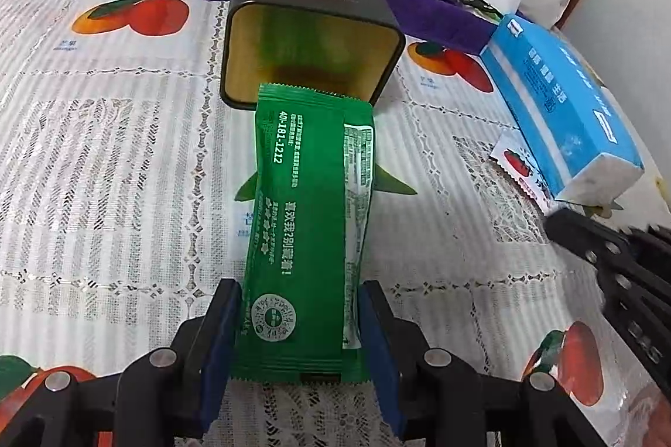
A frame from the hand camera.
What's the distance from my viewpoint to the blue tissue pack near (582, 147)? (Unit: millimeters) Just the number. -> 174
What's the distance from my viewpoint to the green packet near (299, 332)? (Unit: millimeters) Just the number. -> 115
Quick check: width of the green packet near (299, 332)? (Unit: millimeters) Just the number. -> 42
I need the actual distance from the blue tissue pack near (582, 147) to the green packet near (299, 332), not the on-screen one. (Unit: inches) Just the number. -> 8.1
